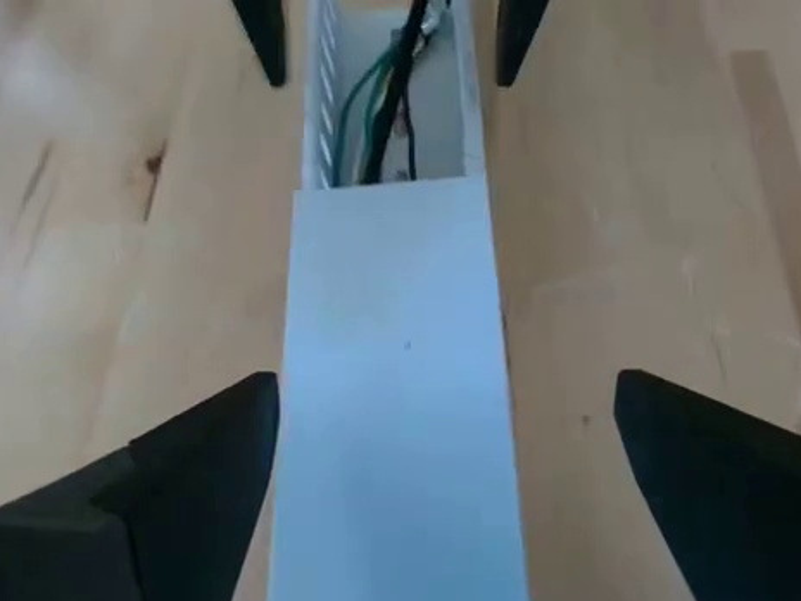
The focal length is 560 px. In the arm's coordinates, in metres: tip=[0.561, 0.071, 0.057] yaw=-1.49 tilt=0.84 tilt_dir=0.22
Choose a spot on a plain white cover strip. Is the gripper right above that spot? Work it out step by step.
Plain white cover strip: pixel (397, 537)
Spot straight below the gripper: (456, 424)
Gap right in the picture ≈ -0.012 m
Gap up in the picture ≈ -0.023 m
Picture right, in the arm's axes = (cos(yaw), sin(yaw)) = (cos(-1.49), sin(-1.49)) = (0.081, -0.997)
Picture up, in the arm's axes = (-sin(yaw), cos(yaw)) = (0.997, 0.081)
Move = gap right · picture right + gap up · picture up = -0.012 · (0.081, -0.997) + (-0.023) · (0.997, 0.081) = (-0.024, 0.010) m
Goal = tip + move = (0.561, 0.071) + (-0.024, 0.010) = (0.537, 0.081) m
Distance to move = √((-0.024)² + 0.010²) = 0.026 m
Lined up (within 0.02 m)? 0.026 ≥ 0.02, so no
